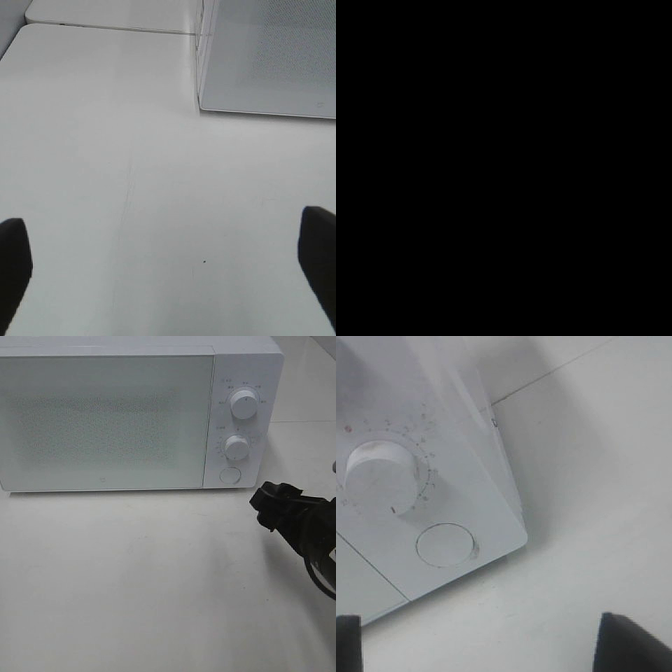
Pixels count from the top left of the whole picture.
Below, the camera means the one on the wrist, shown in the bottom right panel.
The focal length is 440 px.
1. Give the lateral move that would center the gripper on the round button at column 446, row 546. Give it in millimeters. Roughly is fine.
left by 16 mm
